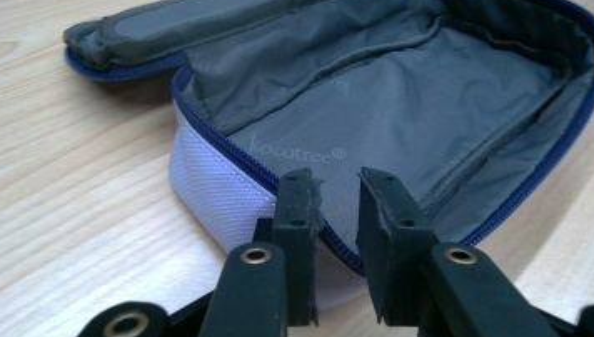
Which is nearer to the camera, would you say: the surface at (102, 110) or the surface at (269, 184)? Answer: surface at (269, 184)
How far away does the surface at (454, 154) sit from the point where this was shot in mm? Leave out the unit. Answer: 178
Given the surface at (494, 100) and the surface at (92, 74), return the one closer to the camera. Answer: surface at (92, 74)
